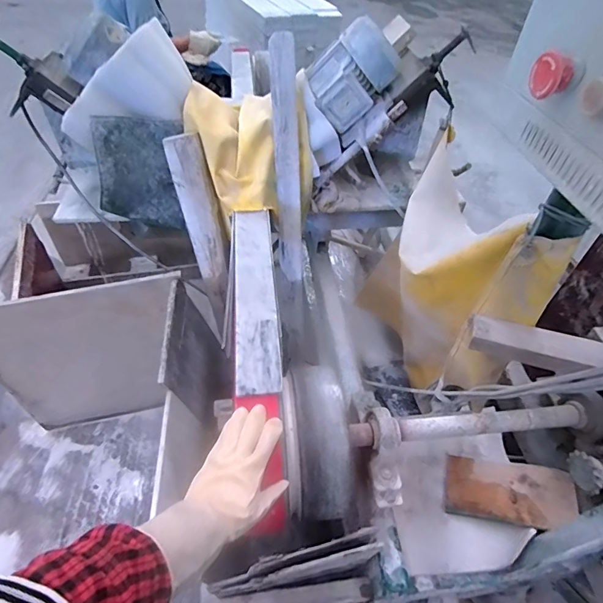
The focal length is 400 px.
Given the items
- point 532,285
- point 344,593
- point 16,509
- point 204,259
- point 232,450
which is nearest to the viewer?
point 232,450

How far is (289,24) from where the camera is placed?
1983 millimetres

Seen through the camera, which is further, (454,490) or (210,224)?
(210,224)

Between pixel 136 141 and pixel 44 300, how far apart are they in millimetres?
452

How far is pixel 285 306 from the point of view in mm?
1121

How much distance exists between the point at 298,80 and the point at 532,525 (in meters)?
1.052

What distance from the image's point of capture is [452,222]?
101.2 centimetres

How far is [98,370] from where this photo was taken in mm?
1234

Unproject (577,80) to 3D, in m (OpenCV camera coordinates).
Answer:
(0.249, -0.200, 0.364)

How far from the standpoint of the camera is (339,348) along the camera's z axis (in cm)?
105.1

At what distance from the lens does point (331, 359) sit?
1.046 m

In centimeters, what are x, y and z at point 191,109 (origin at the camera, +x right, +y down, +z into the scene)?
(-25.3, -44.0, 92.5)

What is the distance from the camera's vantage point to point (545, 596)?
1.083m

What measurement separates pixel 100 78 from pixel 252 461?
0.804 m

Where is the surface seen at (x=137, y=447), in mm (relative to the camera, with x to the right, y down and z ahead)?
(-536, 480, 1323)

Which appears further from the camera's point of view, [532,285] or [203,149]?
[203,149]

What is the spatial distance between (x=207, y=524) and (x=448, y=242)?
81.7cm

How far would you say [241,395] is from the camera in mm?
638

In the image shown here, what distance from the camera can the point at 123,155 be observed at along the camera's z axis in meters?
0.892

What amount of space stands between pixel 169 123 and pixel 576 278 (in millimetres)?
1080

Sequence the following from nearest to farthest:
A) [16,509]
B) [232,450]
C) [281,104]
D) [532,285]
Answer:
[232,450]
[532,285]
[281,104]
[16,509]

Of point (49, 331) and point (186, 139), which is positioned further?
point (49, 331)

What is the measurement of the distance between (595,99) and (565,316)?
3.184 ft
